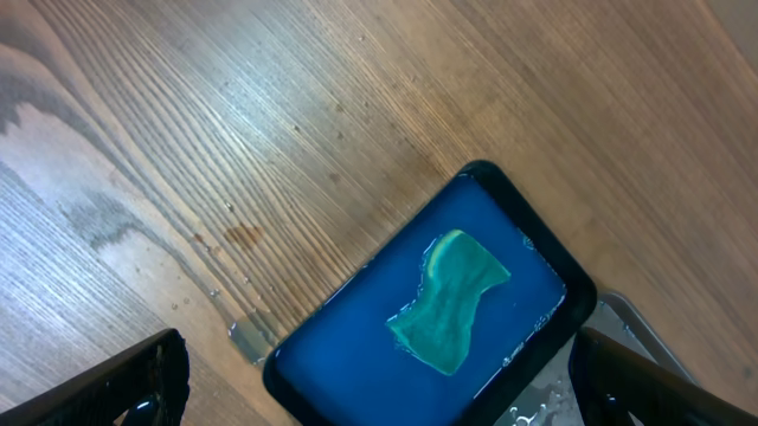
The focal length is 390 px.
Query: how much left or right till im lined up with the green sponge at <432, 323>
A: 1.9 in to the right
B: 1.9 in to the left
Result: A
